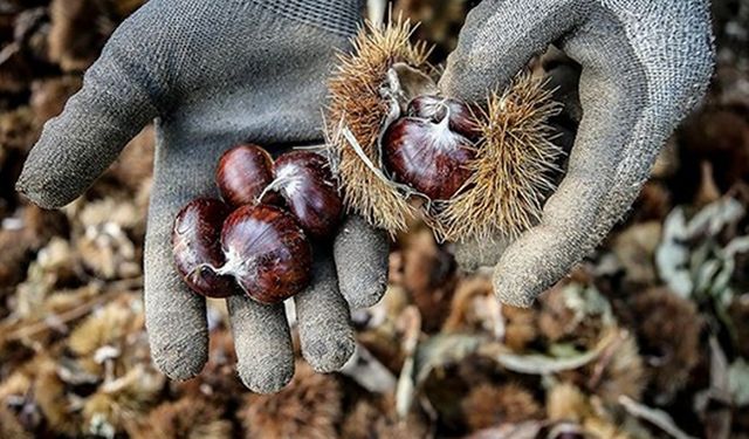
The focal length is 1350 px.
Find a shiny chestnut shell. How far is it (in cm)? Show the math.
Location: (201, 247)
Edges: (196, 199), (208, 296)
Size in pixels = √((208 - 196)² + (296 - 199)²) = 98 px
Physical size ≈ 3.2 cm
Distance from the camera = focal length × physical size / size in pixels = 1350 × 3.2 / 98 = 44.1 cm
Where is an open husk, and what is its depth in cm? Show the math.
Location: (496, 155)
Edges: (330, 89), (543, 197)
Size in pixels = √((543 - 330)² + (197 - 89)²) = 239 px
Physical size ≈ 7.9 cm
Distance from the camera = focal length × physical size / size in pixels = 1350 × 7.9 / 239 = 44.6 cm
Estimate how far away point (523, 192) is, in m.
0.436
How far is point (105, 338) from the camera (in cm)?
55.3
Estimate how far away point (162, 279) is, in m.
0.453
